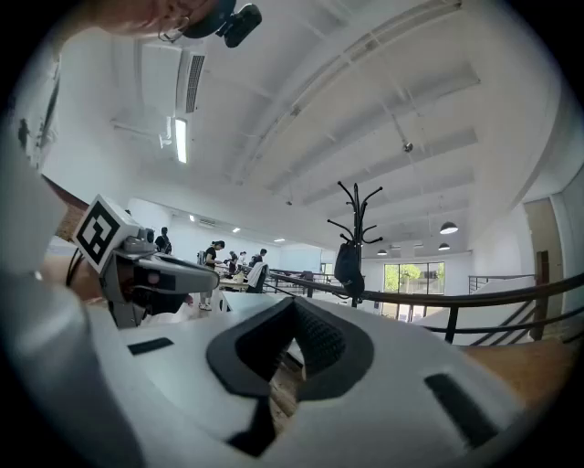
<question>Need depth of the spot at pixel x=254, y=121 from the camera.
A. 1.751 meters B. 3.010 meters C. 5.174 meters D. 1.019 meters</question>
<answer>A. 1.751 meters</answer>
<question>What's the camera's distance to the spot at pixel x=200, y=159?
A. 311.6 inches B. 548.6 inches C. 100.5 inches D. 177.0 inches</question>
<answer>C. 100.5 inches</answer>
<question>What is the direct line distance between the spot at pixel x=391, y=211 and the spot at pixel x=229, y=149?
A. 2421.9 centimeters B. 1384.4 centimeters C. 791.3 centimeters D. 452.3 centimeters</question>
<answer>D. 452.3 centimeters</answer>
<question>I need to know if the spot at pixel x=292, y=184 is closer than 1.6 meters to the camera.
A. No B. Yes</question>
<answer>A. No</answer>
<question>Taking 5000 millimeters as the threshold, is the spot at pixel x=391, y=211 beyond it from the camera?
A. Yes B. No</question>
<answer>B. No</answer>
